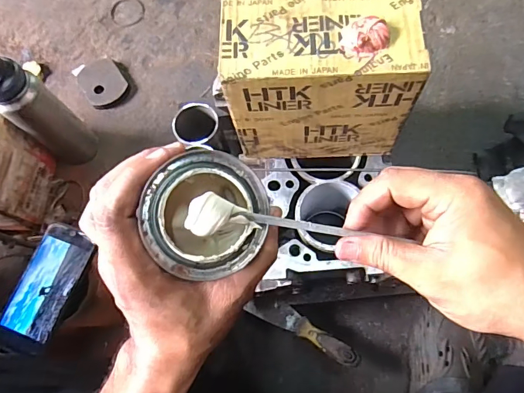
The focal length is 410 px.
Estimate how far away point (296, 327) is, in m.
0.64
